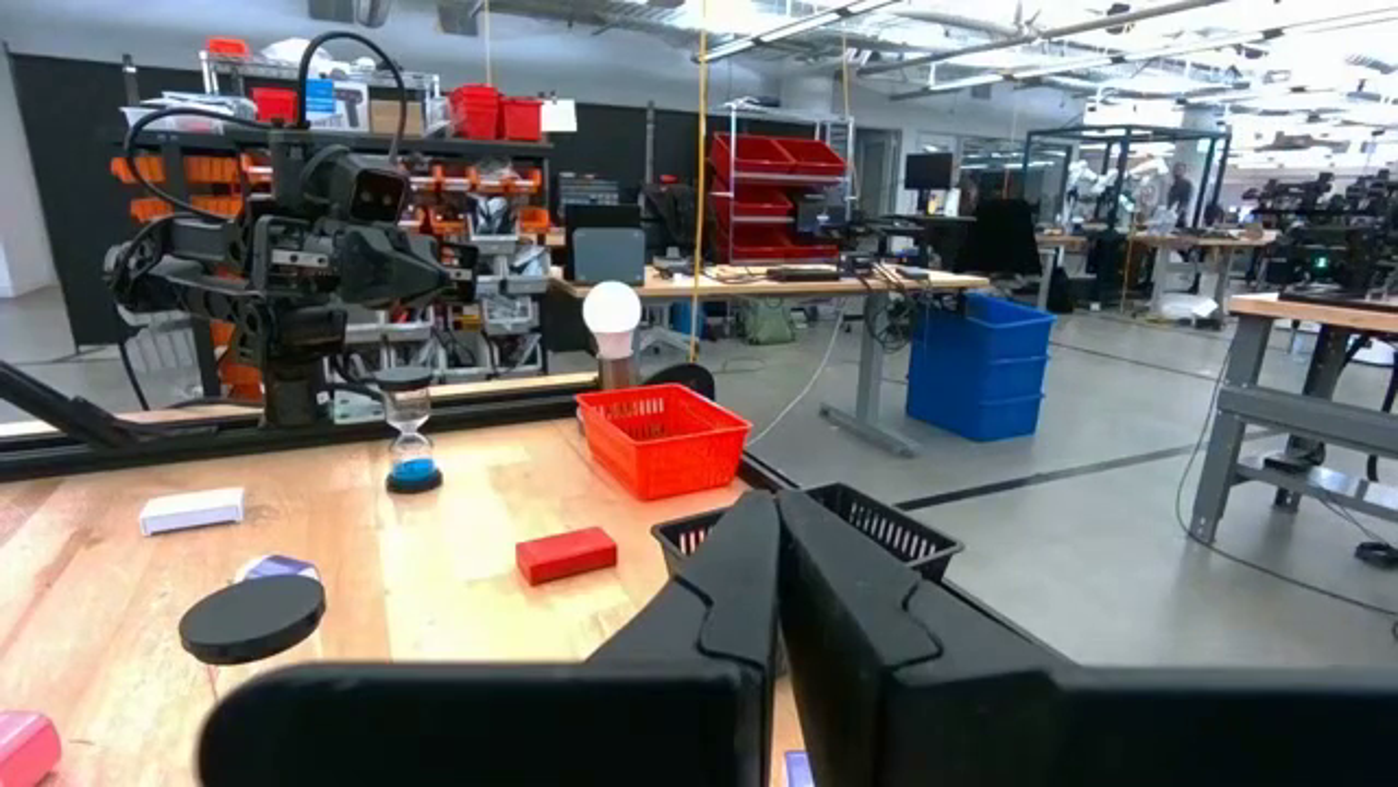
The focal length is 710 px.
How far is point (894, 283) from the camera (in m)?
2.811
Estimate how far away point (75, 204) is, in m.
3.604
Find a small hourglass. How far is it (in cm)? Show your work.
Location: (416, 477)
Opposite edges: (403, 369), (415, 490)
Size in pixels = sqrt((415 - 403)^2 + (490 - 369)^2) = 122 px
Actual size ≈ 10.2 cm
Distance = focal length * actual size / size in pixels = 710 * 10.2 / 122 = 59.4 cm
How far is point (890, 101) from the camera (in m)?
5.124
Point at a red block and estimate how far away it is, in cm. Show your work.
Location: (551, 558)
Opposite edges: (517, 566), (613, 545)
Size in pixels = sqrt((613 - 517)^2 + (566 - 545)^2) = 98 px
Actual size ≈ 6.4 cm
Distance = focal length * actual size / size in pixels = 710 * 6.4 / 98 = 46.4 cm
